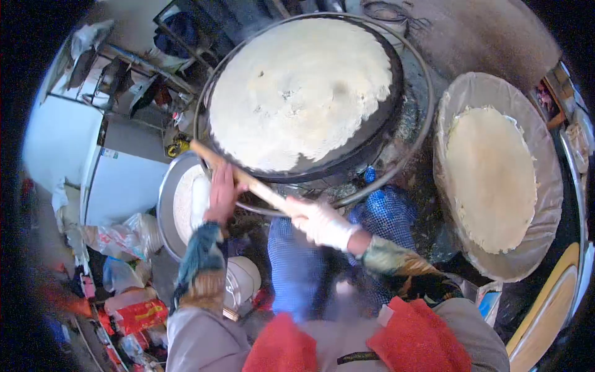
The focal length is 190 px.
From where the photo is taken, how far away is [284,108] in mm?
456

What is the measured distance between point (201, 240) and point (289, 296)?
27.6 centimetres

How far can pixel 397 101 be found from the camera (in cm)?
38.5

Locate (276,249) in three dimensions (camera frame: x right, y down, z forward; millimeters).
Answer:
(-100, 150, 539)

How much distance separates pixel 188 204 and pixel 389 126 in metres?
0.90

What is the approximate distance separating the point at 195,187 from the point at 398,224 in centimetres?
83.5

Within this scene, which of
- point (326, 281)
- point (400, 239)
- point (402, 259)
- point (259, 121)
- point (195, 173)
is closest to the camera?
point (402, 259)

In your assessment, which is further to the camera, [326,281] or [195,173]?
[195,173]

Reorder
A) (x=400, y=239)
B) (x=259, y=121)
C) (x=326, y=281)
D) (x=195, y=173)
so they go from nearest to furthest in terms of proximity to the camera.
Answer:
1. (x=400, y=239)
2. (x=326, y=281)
3. (x=259, y=121)
4. (x=195, y=173)

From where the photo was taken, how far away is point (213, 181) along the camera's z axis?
0.43 m

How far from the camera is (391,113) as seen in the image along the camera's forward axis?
39.1 centimetres

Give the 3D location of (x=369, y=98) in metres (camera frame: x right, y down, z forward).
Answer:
(0.141, -0.238, 0.398)

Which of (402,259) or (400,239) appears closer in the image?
(402,259)

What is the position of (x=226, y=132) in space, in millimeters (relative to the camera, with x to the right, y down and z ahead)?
(-251, -195, 507)

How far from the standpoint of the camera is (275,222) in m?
0.57

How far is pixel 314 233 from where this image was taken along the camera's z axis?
1.196 ft

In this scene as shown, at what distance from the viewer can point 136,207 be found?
3.198ft

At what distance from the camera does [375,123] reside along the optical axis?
396 millimetres

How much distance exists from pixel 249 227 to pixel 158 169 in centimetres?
90.7

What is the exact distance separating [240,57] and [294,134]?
0.42 metres

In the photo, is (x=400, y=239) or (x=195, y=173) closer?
(x=400, y=239)

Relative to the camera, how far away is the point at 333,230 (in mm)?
335

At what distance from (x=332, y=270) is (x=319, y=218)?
162 millimetres
